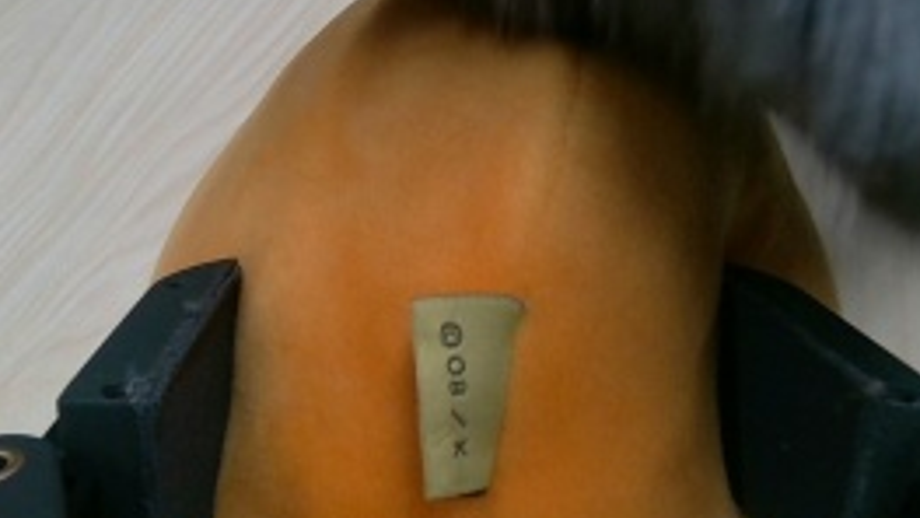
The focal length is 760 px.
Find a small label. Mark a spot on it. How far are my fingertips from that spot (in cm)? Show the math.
Where the fingertips would meet: at (463, 313), depth ~ 11.4 cm
Small label: at (463, 397), depth ~ 7.5 cm
Forward = object depth - fingertip depth = 7.5 - 11.4 = -3.9 cm
Right of the fingertips ~ -0.3 cm
Down from the fingertips ~ 0.6 cm
Total distance = sqrt(forward**2 + right**2 + down**2) = sqrt((-3.9)**2 + (-0.3)**2 + 0.6**2) = 4.0 cm
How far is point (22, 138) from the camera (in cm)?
29.7
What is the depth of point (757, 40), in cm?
8.0
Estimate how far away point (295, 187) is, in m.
0.085
